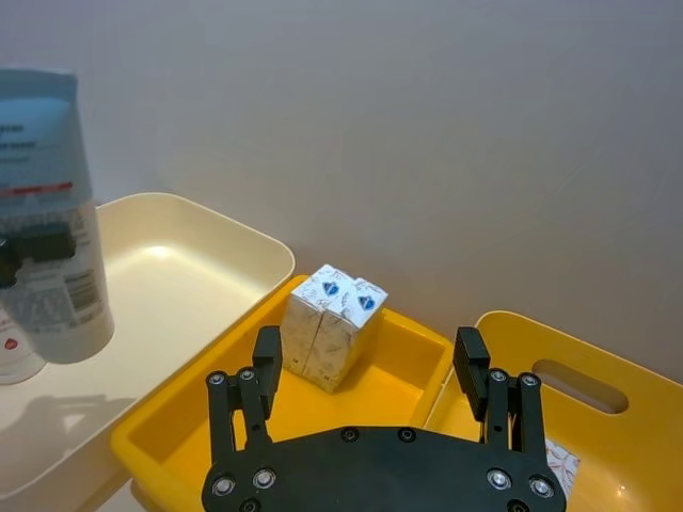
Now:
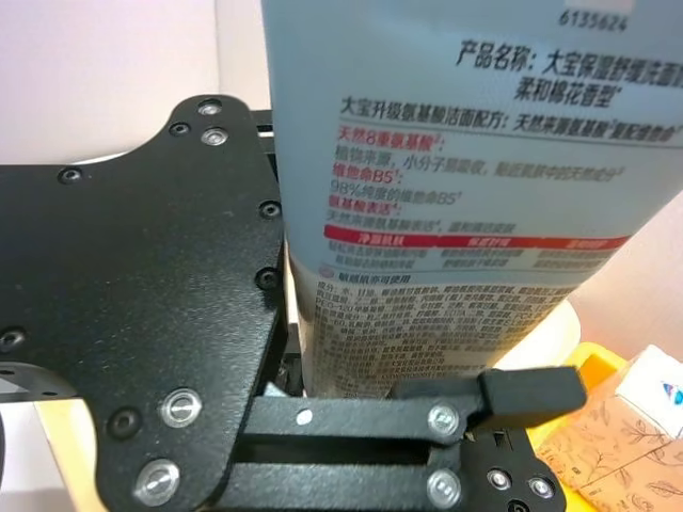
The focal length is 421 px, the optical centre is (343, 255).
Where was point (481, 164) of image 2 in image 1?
out of view
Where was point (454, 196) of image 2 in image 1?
out of view
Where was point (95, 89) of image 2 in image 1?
out of view
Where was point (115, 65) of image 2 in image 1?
out of view
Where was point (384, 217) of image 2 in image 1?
out of view
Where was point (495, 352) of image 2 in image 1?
[82, 234]
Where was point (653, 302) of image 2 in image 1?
[334, 238]
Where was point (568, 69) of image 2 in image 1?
out of view
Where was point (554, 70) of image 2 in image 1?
out of view
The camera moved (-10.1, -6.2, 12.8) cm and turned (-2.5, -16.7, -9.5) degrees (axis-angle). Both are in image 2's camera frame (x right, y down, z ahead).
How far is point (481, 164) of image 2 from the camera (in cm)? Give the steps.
In image 1: out of view, so can't triangulate
Depth ≈ 7.6 cm
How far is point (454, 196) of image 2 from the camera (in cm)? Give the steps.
In image 1: out of view, so can't triangulate
Depth ≈ 8.1 cm
